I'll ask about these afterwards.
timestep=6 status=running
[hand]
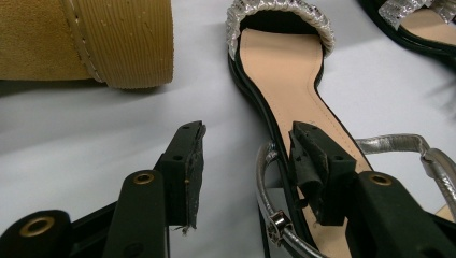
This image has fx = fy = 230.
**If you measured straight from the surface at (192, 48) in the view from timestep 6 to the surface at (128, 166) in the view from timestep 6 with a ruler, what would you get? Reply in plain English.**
About 11.1 cm, straight-line.

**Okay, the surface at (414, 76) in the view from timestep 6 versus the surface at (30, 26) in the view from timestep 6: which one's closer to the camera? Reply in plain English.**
The surface at (30, 26) in the view from timestep 6, by the look of it.

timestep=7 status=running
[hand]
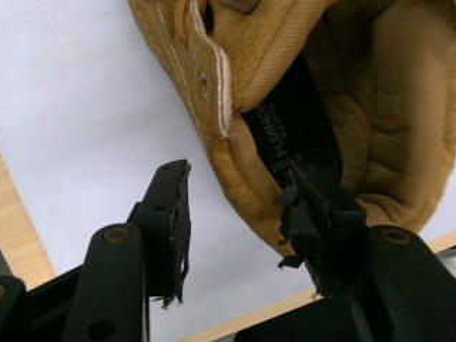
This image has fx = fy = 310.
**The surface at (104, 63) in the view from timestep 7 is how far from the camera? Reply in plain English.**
About 23.1 cm.

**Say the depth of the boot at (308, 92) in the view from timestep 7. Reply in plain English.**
19.6 cm, roughly.

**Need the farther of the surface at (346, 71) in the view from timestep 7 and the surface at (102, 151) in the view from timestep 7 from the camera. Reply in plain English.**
My answer is the surface at (102, 151) in the view from timestep 7.

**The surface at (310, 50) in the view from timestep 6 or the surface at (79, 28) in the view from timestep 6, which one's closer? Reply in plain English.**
The surface at (79, 28) in the view from timestep 6 is closer to the camera.

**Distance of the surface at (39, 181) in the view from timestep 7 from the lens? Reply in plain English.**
23.8 cm, roughly.

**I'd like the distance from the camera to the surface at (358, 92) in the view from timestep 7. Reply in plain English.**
It's roughly 16.1 cm from the lens.

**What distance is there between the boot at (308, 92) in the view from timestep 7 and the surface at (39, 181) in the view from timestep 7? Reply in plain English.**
About 21.3 cm.

